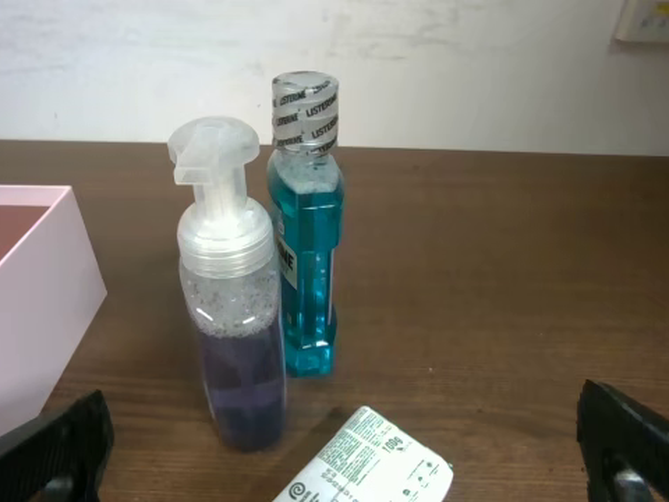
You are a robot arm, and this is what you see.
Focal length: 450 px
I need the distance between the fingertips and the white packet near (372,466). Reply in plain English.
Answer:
The distance from the fingertips to the white packet near (372,466) is 13.1 cm.
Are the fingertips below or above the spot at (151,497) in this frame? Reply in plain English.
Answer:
In the frame, the fingertips are above the spot at (151,497).
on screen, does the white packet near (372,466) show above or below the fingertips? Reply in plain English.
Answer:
The white packet near (372,466) appears below the fingertips in the photo.
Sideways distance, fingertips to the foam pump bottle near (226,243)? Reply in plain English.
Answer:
For the fingers to line up with the foam pump bottle near (226,243), the hand should shift 4.1 cm left.
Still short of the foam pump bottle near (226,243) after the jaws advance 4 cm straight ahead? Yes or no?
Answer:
yes
